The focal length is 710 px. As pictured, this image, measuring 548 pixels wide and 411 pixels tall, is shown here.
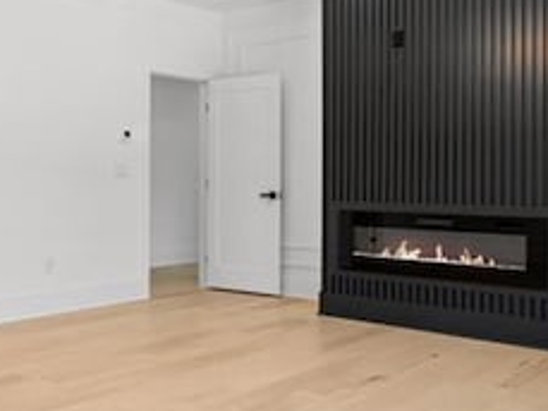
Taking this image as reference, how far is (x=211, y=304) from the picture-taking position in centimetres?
646

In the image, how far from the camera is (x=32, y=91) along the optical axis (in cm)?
565

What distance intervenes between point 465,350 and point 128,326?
95.6 inches

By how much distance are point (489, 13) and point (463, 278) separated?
1940 mm

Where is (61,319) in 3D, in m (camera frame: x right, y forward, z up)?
(-1.75, 5.64, -0.92)

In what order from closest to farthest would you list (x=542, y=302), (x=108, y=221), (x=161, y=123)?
(x=542, y=302)
(x=108, y=221)
(x=161, y=123)

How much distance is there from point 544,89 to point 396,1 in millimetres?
1376

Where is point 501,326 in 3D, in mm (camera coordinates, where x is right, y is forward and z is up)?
(1549, 5207, -839)

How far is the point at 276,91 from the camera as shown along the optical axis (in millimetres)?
6966

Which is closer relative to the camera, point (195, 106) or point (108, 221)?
point (108, 221)

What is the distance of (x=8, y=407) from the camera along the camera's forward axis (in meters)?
3.39

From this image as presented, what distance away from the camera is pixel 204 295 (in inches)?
276

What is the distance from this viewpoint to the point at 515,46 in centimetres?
519

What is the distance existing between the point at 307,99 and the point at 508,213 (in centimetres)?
244

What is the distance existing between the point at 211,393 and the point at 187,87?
20.0ft

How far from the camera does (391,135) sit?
5806mm

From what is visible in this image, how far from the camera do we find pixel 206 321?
568cm

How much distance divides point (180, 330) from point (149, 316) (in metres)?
0.62

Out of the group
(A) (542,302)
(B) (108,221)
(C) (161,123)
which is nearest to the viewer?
(A) (542,302)

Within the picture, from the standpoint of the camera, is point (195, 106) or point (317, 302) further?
point (195, 106)

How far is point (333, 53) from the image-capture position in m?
6.13

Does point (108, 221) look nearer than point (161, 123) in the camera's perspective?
Yes

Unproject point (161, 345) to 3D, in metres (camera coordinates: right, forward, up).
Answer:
(-0.78, 4.81, -0.95)
